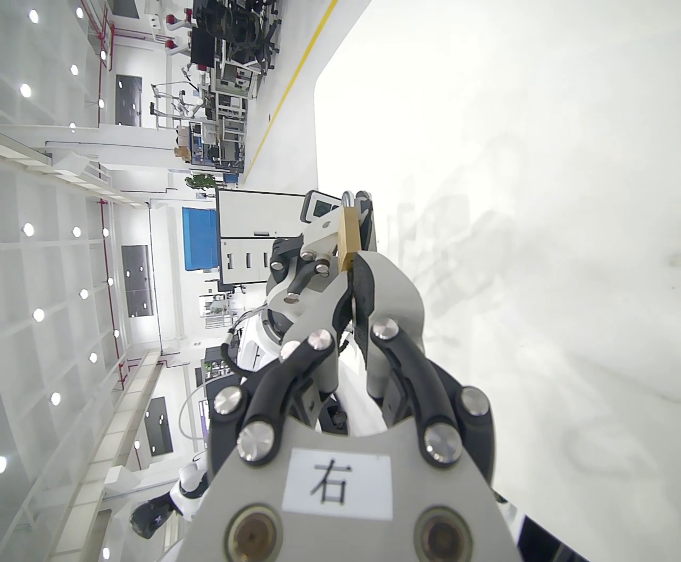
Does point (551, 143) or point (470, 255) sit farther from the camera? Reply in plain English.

In this photo, of point (551, 143) and point (470, 255), the more distant one is point (470, 255).

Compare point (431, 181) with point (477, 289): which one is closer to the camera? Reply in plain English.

The nearer to the camera, of point (431, 181) and point (477, 289), is point (477, 289).

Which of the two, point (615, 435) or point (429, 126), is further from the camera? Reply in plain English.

Comparing how far point (615, 435) and point (429, 126) are from the camera, the farther is point (429, 126).

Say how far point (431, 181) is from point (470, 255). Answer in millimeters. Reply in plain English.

The 3D distance between point (431, 181) and point (470, 255) comes to 94 millimeters.

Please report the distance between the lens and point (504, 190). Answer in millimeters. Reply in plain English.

From where the picture was taken, point (504, 190) is about 214 millimeters away.

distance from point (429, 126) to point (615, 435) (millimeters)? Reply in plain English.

Going straight from point (429, 126) to point (615, 435) covers 310 millimeters.

